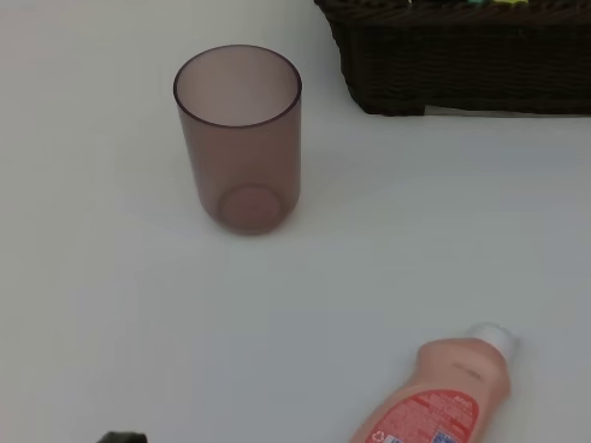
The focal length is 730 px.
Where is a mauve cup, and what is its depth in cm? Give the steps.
Location: (237, 92)
Opposite edges: (237, 46), (237, 232)
Apparent span = 232 - 46 = 186 px
True span ≈ 11.2 cm
Depth = focal length · true span / apparent span = 730 · 11.2 / 186 = 44.0 cm
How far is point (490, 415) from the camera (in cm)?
37.9
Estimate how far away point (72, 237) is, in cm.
45.7
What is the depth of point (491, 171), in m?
0.508
